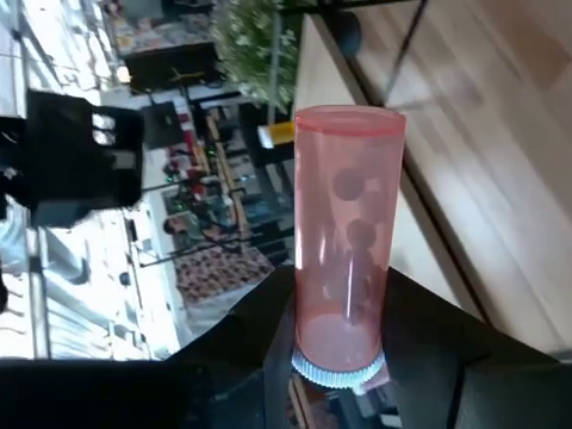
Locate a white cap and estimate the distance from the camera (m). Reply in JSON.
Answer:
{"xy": [334, 377], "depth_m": 0.096}

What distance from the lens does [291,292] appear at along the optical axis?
0.087 m

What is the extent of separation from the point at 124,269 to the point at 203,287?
48.77 inches

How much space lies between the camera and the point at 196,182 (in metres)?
4.132

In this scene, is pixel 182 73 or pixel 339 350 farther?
pixel 182 73

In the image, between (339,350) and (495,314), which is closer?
(339,350)

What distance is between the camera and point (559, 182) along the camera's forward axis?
0.329 m

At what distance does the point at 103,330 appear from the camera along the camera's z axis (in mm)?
4163

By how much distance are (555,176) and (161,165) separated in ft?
13.825

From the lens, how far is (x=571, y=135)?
0.306 m

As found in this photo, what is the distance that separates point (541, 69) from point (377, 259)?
12.92 inches

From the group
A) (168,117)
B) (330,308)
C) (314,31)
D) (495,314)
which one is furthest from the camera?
(168,117)

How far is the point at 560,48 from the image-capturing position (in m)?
0.297

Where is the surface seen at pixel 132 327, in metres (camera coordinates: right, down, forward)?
(-1.726, 1.274, 4.428)

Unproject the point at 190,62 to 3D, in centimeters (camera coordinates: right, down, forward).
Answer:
(-118.1, -187.6, 483.5)

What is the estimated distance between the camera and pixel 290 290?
87mm

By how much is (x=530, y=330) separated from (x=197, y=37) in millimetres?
5810

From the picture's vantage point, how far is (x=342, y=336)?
0.094 metres
